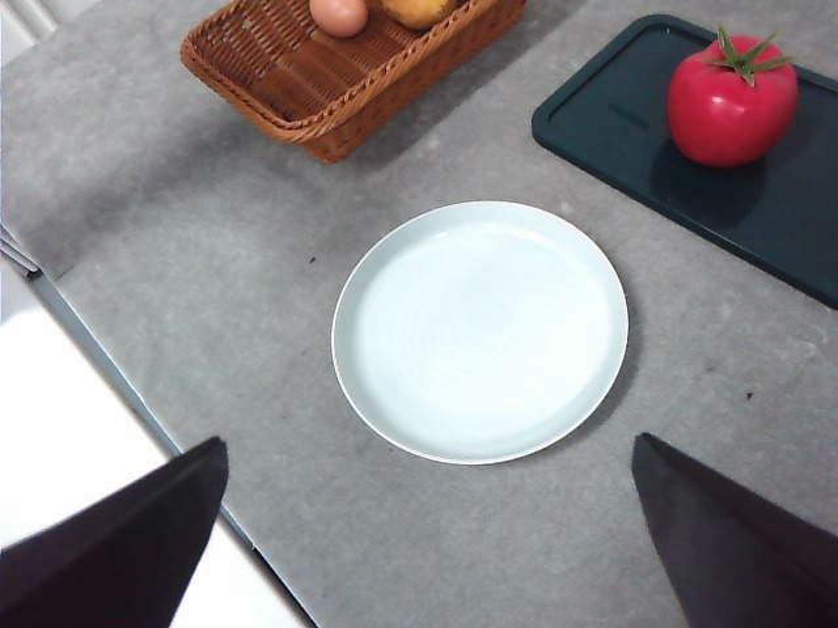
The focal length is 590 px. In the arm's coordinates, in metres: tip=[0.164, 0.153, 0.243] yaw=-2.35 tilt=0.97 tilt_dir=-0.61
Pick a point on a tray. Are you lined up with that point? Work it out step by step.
Tray: pixel (769, 209)
Spot straight below the gripper: (524, 600)
Error right in the image ≈ 0.176 m
Error up in the image ≈ 0.224 m
Image right, in the arm's axes = (cos(yaw), sin(yaw)) = (cos(-2.35), sin(-2.35)) = (-0.703, -0.711)
Image up, in the arm's axes = (-sin(yaw), cos(yaw)) = (0.711, -0.703)
Move = error right · image right + error up · image up = 0.176 · (-0.703, -0.711) + 0.224 · (0.711, -0.703) = (0.036, -0.283) m
Target = tip + move = (0.164, 0.153) + (0.036, -0.283) = (0.200, -0.130) m
Length of the move = √(0.036² + (-0.283)²) = 0.285 m
Lined up (within 0.02 m)? 0.285 ≥ 0.02, so no
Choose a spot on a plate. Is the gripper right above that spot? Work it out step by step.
Plate: pixel (481, 321)
Spot straight below the gripper: (524, 600)
Error right in the image ≈ -0.014 m
Error up in the image ≈ 0.163 m
Image right, in the arm's axes = (cos(yaw), sin(yaw)) = (cos(-2.35), sin(-2.35)) = (-0.703, -0.711)
Image up, in the arm's axes = (-sin(yaw), cos(yaw)) = (0.711, -0.703)
Move = error right · image right + error up · image up = -0.014 · (-0.703, -0.711) + 0.163 · (0.711, -0.703) = (0.126, -0.105) m
Target = tip + move = (0.164, 0.153) + (0.126, -0.105) = (0.290, 0.048) m
Length of the move = √(0.126² + (-0.105)²) = 0.164 m
Lined up (within 0.02 m)? 0.164 ≥ 0.02, so no
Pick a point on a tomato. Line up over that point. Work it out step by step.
Tomato: pixel (731, 98)
Spot straight below the gripper: (524, 600)
Error right in the image ≈ 0.149 m
Error up in the image ≈ 0.259 m
Image right, in the arm's axes = (cos(yaw), sin(yaw)) = (cos(-2.35), sin(-2.35)) = (-0.703, -0.711)
Image up, in the arm's axes = (-sin(yaw), cos(yaw)) = (0.711, -0.703)
Move = error right · image right + error up · image up = 0.149 · (-0.703, -0.711) + 0.259 · (0.711, -0.703) = (0.079, -0.288) m
Target = tip + move = (0.164, 0.153) + (0.079, -0.288) = (0.243, -0.135) m
Length of the move = √(0.079² + (-0.288)²) = 0.299 m
Lined up already (within 0.02 m)? 0.299 ≥ 0.02, so no
